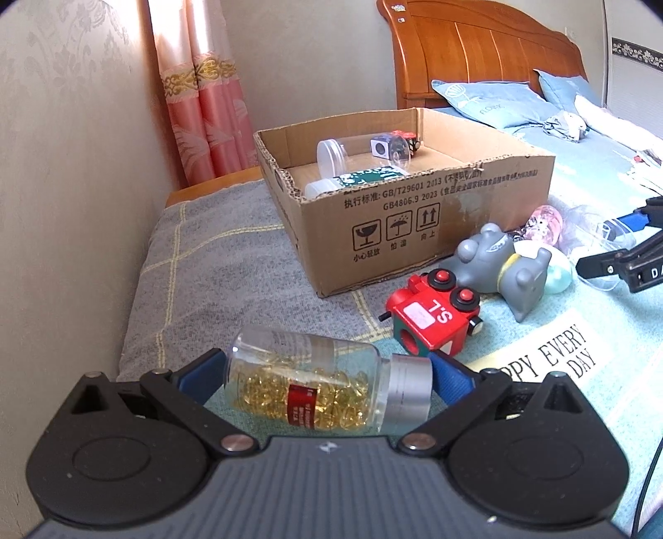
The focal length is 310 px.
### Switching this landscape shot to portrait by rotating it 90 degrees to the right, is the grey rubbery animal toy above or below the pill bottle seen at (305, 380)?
below

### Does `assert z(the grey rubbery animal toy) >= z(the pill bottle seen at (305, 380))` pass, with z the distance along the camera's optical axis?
yes

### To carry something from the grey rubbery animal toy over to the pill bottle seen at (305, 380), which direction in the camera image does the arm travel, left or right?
left

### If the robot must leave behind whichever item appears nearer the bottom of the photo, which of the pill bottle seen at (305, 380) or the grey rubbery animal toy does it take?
the grey rubbery animal toy

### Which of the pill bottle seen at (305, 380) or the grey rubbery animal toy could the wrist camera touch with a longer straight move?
the grey rubbery animal toy

